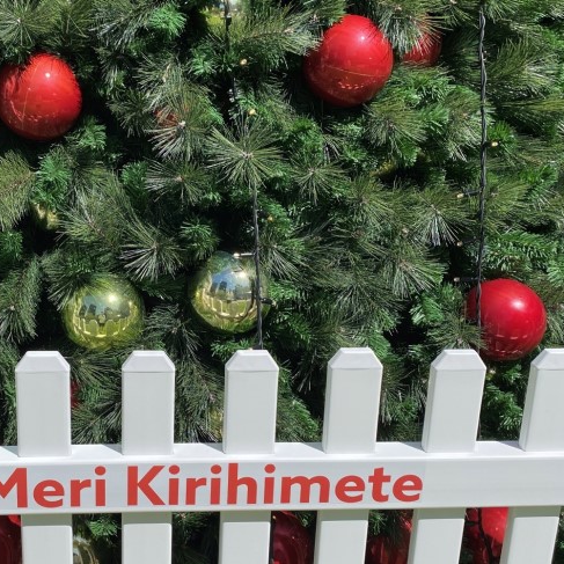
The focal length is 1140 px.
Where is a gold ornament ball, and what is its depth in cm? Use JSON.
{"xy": [227, 293], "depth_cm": 203.8}
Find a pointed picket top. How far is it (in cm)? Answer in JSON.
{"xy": [147, 361], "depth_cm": 185.5}
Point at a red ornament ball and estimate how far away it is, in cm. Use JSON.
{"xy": [350, 63], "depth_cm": 202.9}
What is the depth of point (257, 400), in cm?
188.6
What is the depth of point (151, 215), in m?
2.077
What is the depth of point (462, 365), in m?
1.883
